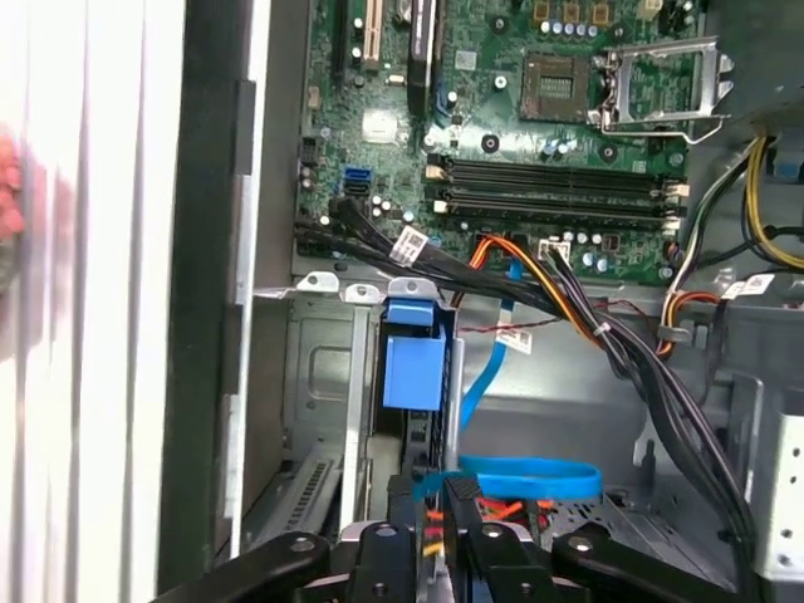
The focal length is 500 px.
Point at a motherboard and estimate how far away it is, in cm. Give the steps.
Pixel: (450, 109)
Endpoints: (305, 116), (686, 143)
Apparent size = sqrt((686 - 305)^2 + (143 - 116)^2) = 382 px
Real size ≈ 24.4 cm
Depth = focal length * real size / apparent size = 500 * 24.4 / 382 = 31.9 cm
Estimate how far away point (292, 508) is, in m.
0.263
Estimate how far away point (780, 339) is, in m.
0.224
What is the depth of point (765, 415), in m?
0.231
